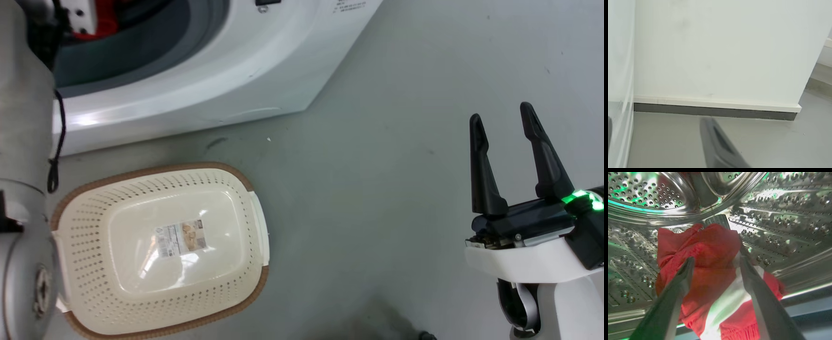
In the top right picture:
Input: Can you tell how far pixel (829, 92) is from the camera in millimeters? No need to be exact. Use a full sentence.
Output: Pixel (829, 92) is at a depth of 1451 millimetres.
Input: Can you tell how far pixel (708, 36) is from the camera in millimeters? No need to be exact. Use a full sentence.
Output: Measured from the camera, pixel (708, 36) is 842 millimetres away.
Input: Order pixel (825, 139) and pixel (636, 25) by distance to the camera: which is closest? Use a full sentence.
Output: The nearer to the camera, of pixel (825, 139) and pixel (636, 25), is pixel (636, 25).
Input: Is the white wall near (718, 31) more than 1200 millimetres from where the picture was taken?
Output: No
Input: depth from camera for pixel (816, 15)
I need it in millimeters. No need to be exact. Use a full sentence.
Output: The estimated depth of pixel (816, 15) from the camera is 900 millimetres.
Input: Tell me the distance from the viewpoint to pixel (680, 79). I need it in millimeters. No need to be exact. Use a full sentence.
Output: The image puts pixel (680, 79) at a depth of 891 millimetres.
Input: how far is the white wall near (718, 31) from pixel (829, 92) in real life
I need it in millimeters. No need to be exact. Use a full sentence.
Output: In the real scene, pixel (829, 92) and the white wall near (718, 31) are separated by 885 millimetres, point to point.
